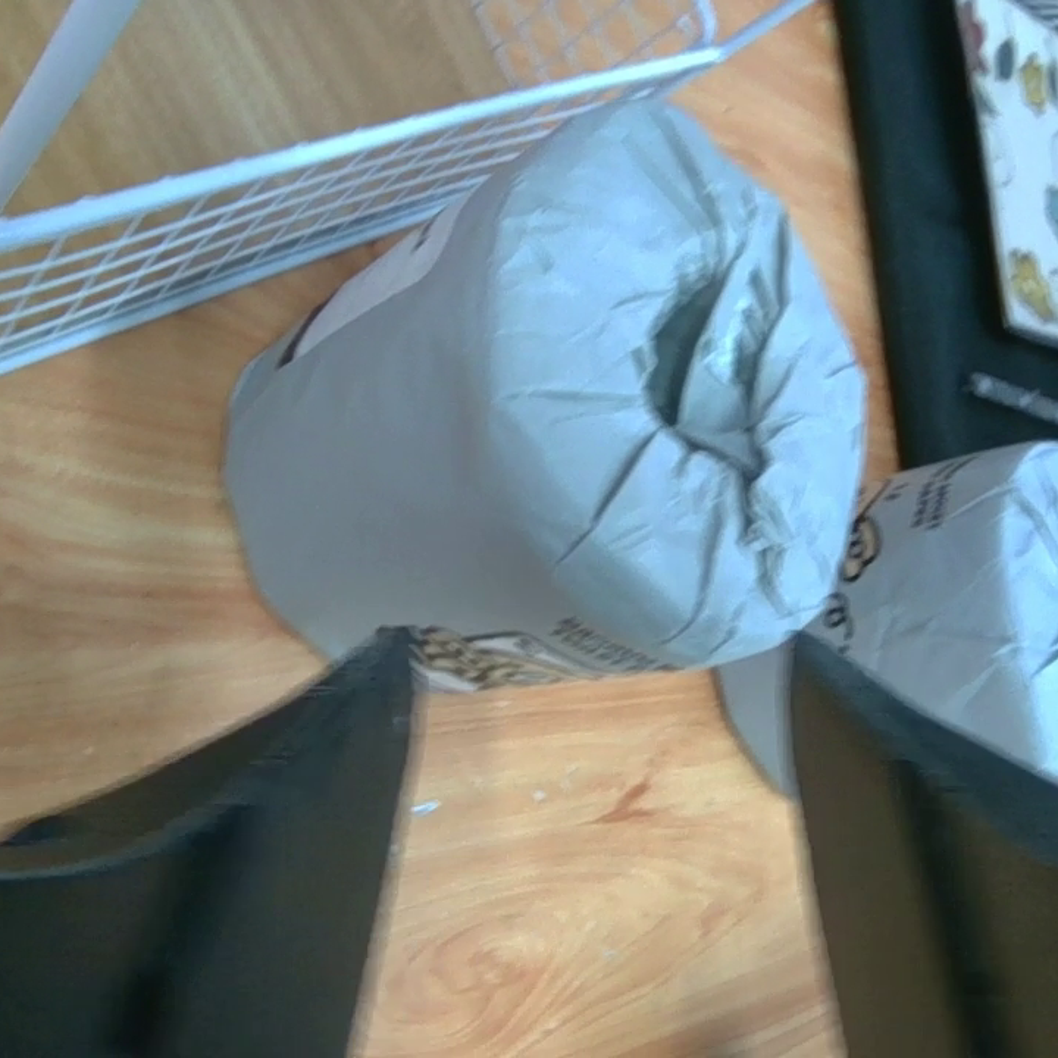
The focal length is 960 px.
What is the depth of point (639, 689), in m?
0.311
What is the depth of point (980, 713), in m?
0.259
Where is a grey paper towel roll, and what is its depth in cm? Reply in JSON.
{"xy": [548, 431], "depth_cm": 15.7}
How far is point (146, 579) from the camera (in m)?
0.215
